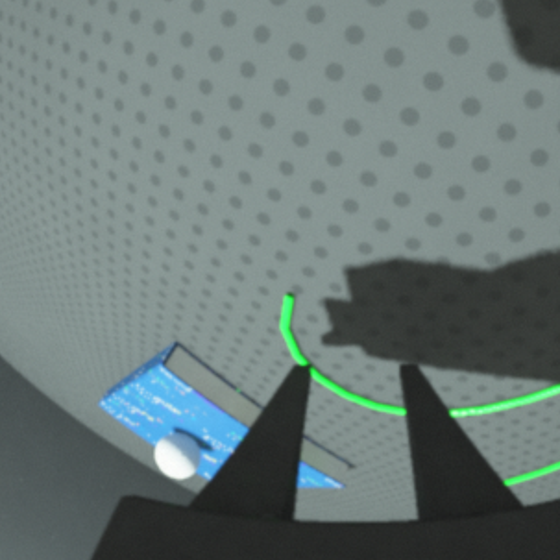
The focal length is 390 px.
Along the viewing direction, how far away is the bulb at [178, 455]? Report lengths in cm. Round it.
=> 25 cm
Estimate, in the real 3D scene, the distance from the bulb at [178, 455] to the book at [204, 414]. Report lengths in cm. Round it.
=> 6 cm
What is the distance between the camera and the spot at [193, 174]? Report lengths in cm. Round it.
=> 12 cm
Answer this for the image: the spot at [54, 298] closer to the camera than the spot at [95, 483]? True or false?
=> true
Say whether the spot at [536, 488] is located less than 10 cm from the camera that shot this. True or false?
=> false
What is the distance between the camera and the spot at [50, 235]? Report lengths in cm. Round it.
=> 19 cm
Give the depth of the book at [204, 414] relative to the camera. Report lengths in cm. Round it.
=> 22 cm
